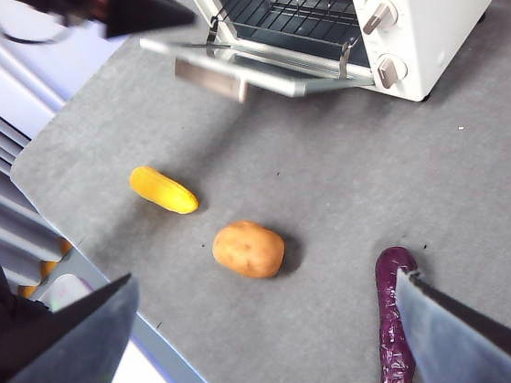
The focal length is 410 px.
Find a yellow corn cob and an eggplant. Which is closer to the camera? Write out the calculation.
Yellow corn cob: at (163, 188), depth: about 57.7 cm
Eggplant: at (395, 337), depth: about 37.0 cm
Compare the depths: 37.0 < 57.7
Answer: eggplant
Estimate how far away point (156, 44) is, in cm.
49.6
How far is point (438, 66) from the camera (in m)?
0.48
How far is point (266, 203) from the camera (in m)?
0.54
